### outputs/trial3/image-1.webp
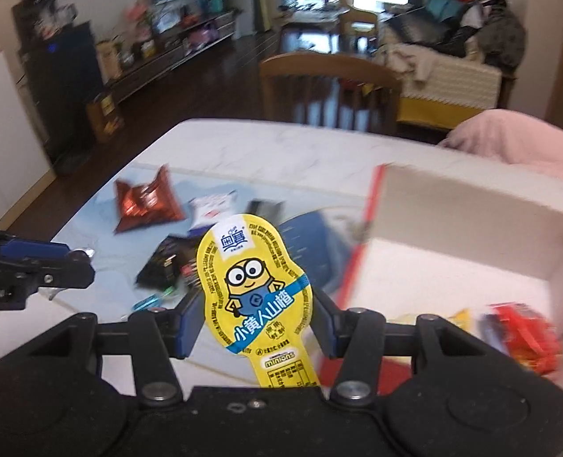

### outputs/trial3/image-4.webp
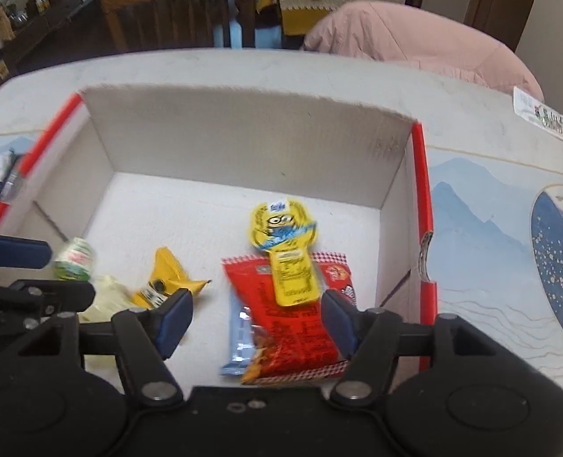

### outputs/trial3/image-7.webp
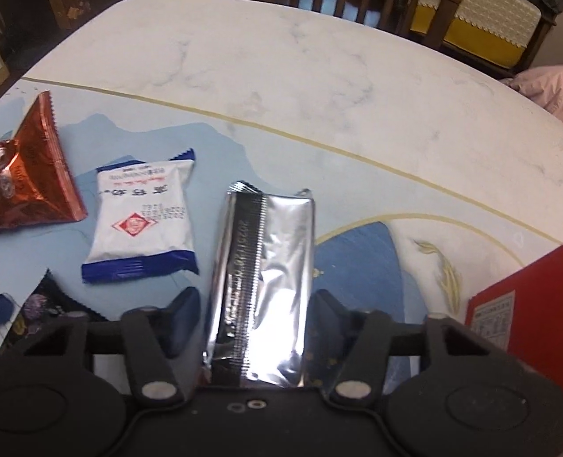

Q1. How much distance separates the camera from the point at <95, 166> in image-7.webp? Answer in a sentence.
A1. The z-distance from the camera to the point at <95, 166> in image-7.webp is 7.7 inches.

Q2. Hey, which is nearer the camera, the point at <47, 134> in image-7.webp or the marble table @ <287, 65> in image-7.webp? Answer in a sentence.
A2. When the point at <47, 134> in image-7.webp and the marble table @ <287, 65> in image-7.webp are compared by distance to the camera, the closer is the point at <47, 134> in image-7.webp.

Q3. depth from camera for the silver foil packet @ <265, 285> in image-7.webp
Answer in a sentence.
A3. In camera coordinates, the silver foil packet @ <265, 285> in image-7.webp has a depth of 5.9 inches.

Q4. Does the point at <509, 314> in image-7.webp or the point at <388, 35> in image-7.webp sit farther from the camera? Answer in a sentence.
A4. Comparing how far the point at <509, 314> in image-7.webp and the point at <388, 35> in image-7.webp are from the camera, the farther is the point at <388, 35> in image-7.webp.

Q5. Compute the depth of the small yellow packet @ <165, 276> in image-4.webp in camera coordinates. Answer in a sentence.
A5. From the lens, the small yellow packet @ <165, 276> in image-4.webp is about 9.2 inches away.

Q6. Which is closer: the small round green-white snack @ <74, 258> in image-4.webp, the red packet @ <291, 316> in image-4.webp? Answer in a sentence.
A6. Between the small round green-white snack @ <74, 258> in image-4.webp and the red packet @ <291, 316> in image-4.webp, the lens is nearest to the red packet.

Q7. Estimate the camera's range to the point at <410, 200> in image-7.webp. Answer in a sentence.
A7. The camera is separated from the point at <410, 200> in image-7.webp by 8.0 inches.

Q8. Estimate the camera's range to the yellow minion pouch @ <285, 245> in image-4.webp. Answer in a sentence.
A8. Looking through the camera, the yellow minion pouch @ <285, 245> in image-4.webp is about 9.2 inches away.

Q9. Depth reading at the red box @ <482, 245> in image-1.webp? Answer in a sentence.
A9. The red box @ <482, 245> in image-1.webp is at a depth of 13.8 inches.

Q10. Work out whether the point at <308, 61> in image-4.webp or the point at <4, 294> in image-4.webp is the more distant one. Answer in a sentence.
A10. Of the point at <308, 61> in image-4.webp and the point at <4, 294> in image-4.webp, the camera is farther from the point at <308, 61> in image-4.webp.

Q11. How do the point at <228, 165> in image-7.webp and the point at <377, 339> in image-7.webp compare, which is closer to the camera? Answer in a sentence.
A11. From the camera's viewpoint, the closer of the point at <228, 165> in image-7.webp and the point at <377, 339> in image-7.webp is the point at <377, 339> in image-7.webp.

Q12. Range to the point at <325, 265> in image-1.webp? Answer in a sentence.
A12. The z-distance from the camera to the point at <325, 265> in image-1.webp is 15.2 inches.

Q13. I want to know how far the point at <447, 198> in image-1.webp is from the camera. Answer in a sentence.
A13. The distance from the camera to the point at <447, 198> in image-1.webp comes out to 13.1 inches.

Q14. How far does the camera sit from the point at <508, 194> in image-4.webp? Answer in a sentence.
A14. The distance from the camera to the point at <508, 194> in image-4.webp comes out to 12.4 inches.

